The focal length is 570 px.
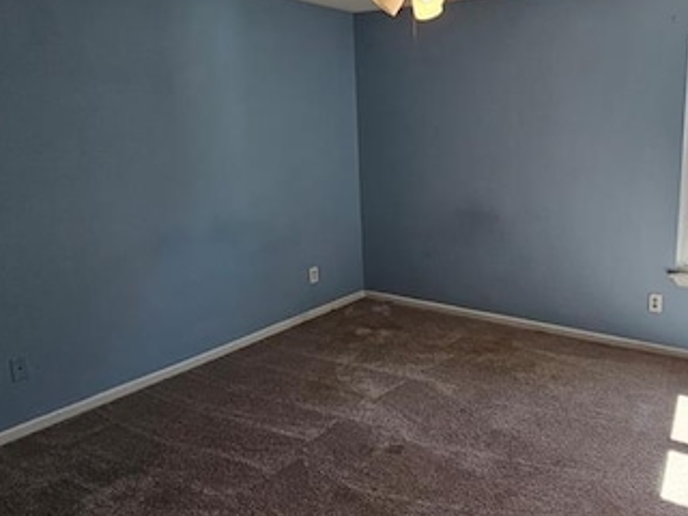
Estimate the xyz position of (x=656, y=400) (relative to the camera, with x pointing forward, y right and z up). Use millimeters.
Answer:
(2911, 1723, -797)

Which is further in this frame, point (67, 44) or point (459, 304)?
point (459, 304)

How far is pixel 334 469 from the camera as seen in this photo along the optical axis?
8.93 ft

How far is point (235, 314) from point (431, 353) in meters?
1.39

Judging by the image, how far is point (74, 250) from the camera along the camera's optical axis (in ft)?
11.2

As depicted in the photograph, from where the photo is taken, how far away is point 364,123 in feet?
15.8

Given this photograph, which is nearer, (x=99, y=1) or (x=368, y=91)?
(x=99, y=1)

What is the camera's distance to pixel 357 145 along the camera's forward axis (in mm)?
4876

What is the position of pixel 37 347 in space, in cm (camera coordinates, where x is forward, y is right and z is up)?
(337, -148, -44)

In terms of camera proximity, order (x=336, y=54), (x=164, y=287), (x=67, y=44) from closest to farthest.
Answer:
(x=67, y=44) → (x=164, y=287) → (x=336, y=54)

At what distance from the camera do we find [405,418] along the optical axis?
10.1 ft

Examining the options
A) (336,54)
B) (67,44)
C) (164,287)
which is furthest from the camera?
(336,54)

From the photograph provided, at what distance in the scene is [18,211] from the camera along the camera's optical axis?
3.21 metres

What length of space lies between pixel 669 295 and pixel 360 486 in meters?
2.27

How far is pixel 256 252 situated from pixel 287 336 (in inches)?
25.5

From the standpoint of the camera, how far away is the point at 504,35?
3.78 m

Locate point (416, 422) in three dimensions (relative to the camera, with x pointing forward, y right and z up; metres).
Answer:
(3.03, 0.40, -0.85)

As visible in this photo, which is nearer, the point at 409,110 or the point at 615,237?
the point at 615,237

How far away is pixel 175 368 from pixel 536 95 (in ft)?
9.66

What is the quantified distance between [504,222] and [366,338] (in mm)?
1311

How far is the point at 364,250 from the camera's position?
5098 mm

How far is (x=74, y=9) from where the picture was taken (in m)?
3.24

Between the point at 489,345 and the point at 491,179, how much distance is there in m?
1.21
